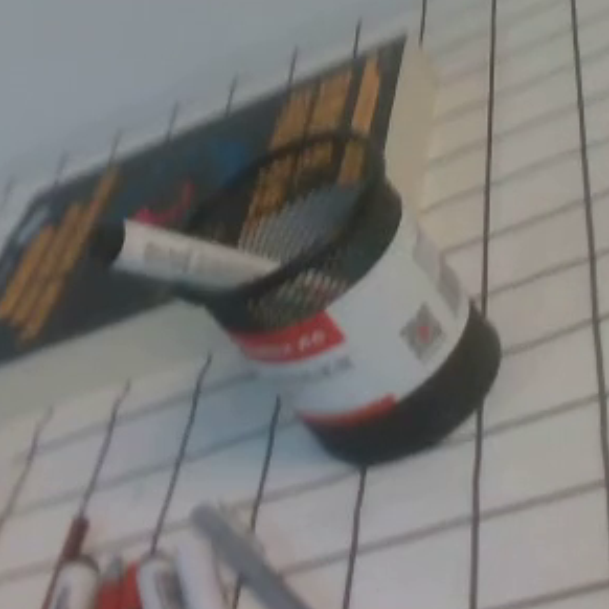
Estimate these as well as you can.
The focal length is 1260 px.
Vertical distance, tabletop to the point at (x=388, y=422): 19 mm
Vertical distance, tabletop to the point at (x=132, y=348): 17 mm
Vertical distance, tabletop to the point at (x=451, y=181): 0 mm
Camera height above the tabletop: 293 mm
